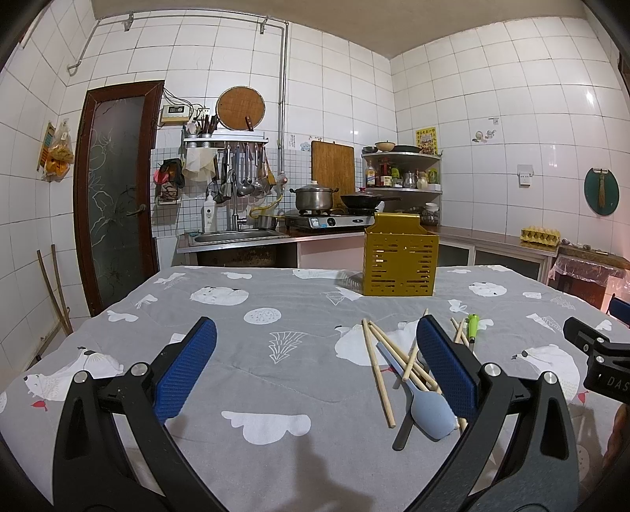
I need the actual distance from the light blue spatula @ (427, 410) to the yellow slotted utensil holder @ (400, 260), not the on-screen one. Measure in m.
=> ~0.33 m
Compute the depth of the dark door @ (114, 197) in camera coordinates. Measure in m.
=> ~1.20 m
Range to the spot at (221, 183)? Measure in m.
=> ~1.51 m
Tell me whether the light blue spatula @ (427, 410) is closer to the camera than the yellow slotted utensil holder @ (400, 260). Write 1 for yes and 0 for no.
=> 1
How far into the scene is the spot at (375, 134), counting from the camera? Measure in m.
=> ~2.18 m
